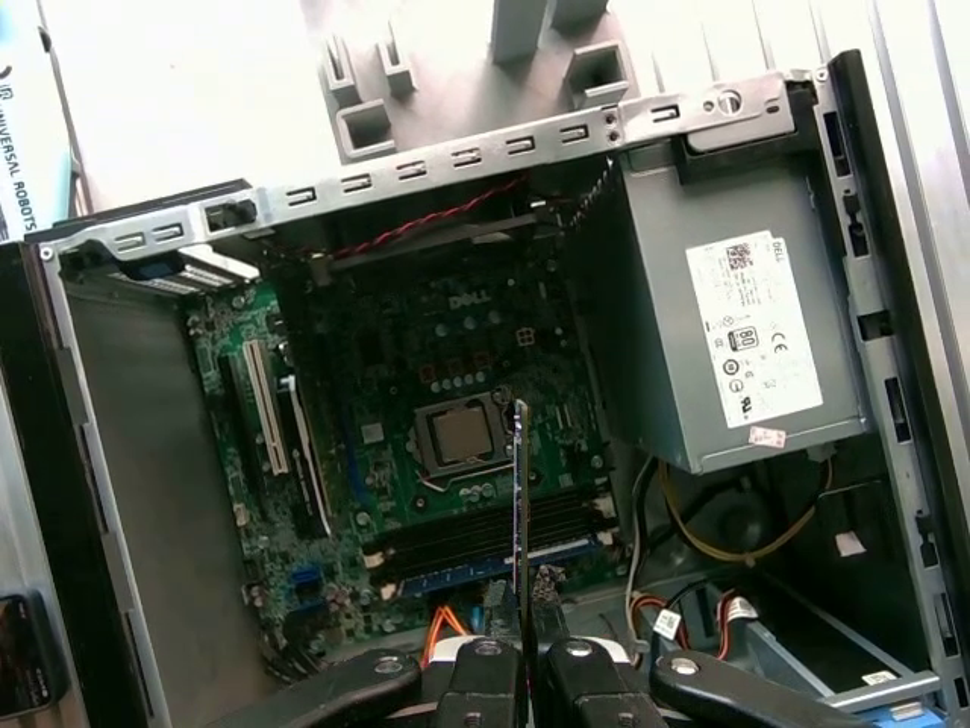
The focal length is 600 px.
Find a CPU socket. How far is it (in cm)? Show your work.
Position in the image: (459, 433)
Edge pixels: (417, 444), (502, 427)
Apparent size = √((502 - 417)² + (444 - 427)²) = 87 px
Real size ≈ 5.5 cm
Distance from the camera = focal length · real size / apparent size = 600 · 5.5 / 87 = 37.9 cm
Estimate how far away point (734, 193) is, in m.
0.252
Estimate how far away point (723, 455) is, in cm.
25.3
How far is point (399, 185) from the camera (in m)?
0.234
